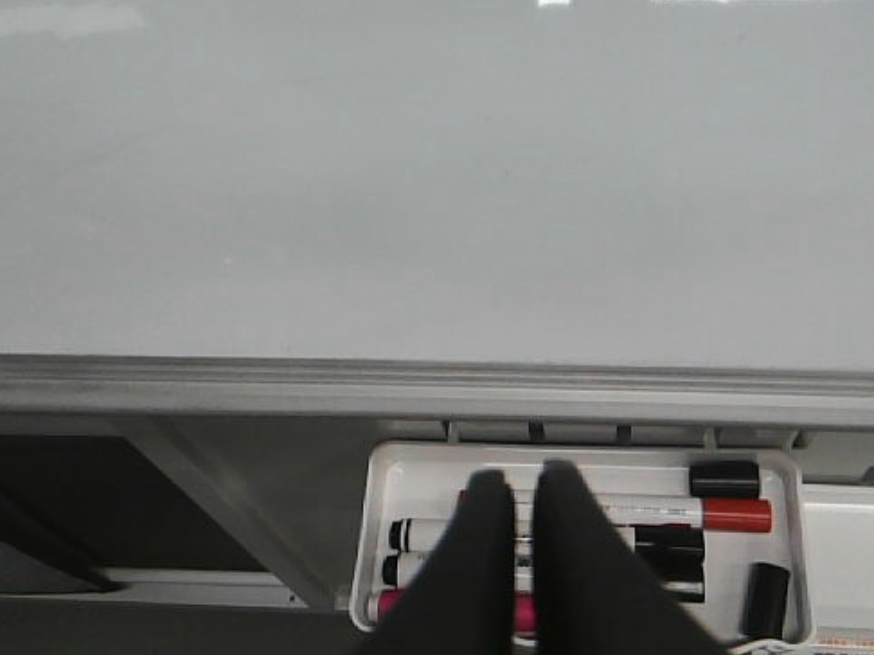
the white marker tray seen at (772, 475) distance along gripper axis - 252 millimetres
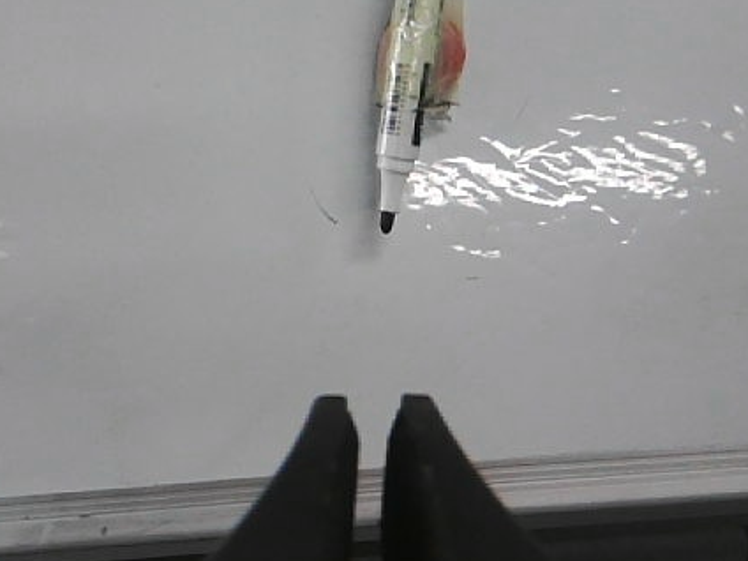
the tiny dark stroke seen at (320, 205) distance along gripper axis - 191 millimetres
